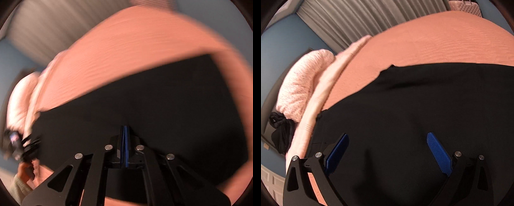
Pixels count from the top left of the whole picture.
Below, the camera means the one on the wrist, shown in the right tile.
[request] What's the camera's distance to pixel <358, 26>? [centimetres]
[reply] Pixel <358, 26> sits about 116.9 centimetres away.
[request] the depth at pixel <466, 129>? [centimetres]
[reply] The depth is 9.7 centimetres.
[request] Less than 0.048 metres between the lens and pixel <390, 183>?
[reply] no
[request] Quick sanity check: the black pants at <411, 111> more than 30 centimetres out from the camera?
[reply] no
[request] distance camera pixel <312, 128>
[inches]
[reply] 13.5 inches from the camera.
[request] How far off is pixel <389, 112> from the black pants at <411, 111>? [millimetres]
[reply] The distance is about 40 millimetres.
